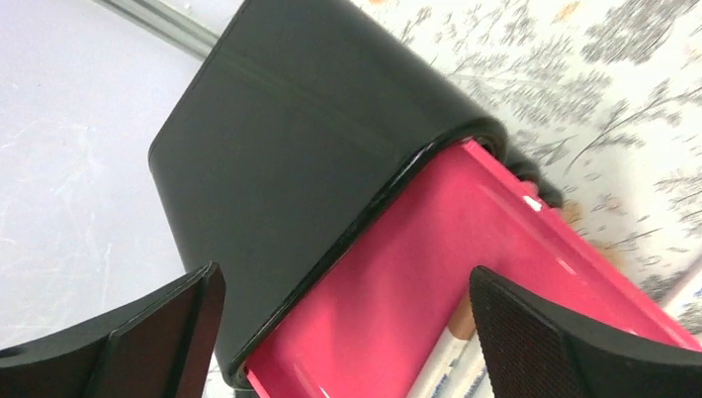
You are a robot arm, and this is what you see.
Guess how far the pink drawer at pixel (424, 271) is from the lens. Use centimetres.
21.7
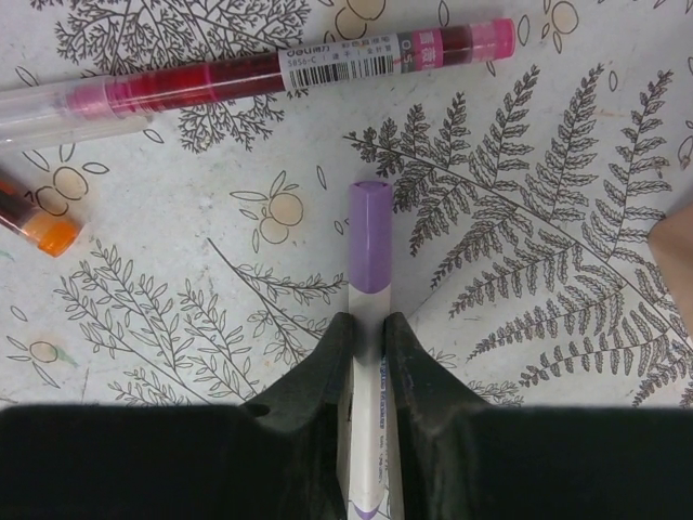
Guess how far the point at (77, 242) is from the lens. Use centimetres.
14.2
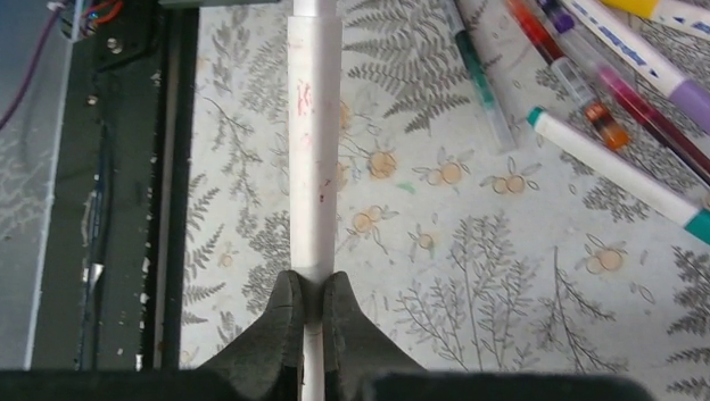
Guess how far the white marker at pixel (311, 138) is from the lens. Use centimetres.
12.3
